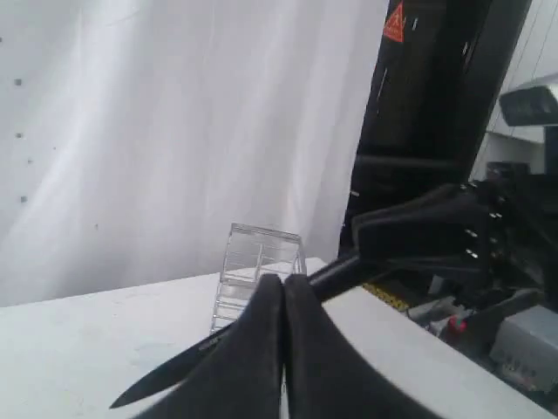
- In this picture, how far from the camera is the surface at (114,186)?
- 29.2 in
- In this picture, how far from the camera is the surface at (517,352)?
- 51.4 in
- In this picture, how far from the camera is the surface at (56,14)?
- 24.7 in
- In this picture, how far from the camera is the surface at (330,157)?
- 42.1 in
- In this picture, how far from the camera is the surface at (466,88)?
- 78.1 in
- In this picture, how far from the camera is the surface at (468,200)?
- 10.7 in
